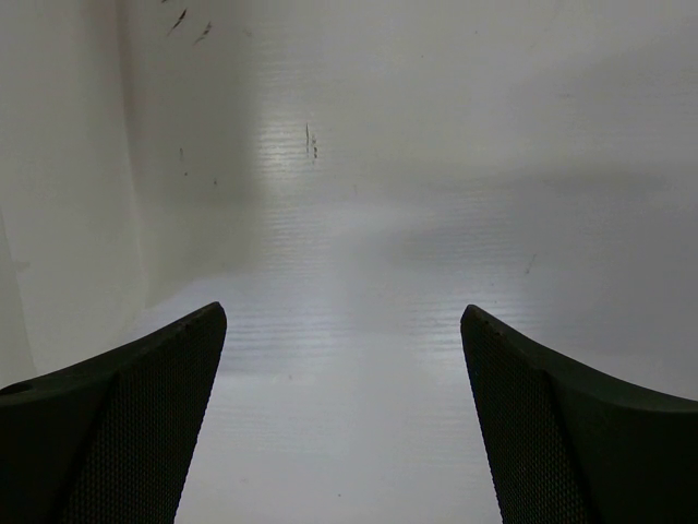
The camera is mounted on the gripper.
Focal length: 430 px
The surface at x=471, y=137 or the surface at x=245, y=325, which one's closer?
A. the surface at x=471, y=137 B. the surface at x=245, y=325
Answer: A
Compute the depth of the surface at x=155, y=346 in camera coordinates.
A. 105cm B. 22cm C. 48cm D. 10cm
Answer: D
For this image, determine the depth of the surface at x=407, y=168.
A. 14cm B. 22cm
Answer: B
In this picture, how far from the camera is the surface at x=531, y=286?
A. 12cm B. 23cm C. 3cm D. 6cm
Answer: B
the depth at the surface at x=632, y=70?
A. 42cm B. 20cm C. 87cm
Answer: B
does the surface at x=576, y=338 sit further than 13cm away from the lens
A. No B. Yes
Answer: B
